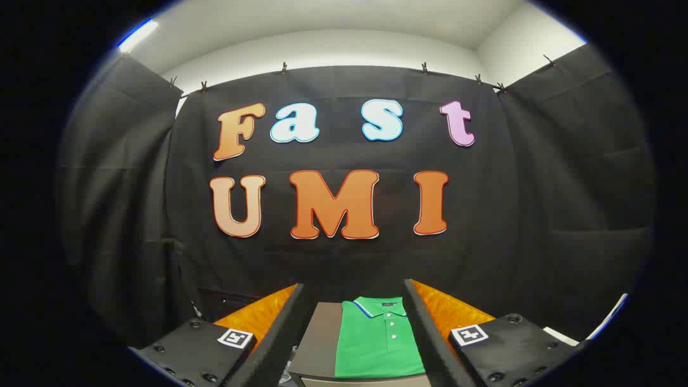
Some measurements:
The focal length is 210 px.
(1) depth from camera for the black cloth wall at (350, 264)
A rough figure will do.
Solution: 86 cm
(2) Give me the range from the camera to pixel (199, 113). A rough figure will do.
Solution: 86 cm
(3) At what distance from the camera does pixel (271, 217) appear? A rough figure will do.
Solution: 86 cm
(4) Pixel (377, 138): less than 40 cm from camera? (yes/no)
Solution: no
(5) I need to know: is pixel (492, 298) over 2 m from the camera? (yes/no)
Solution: no
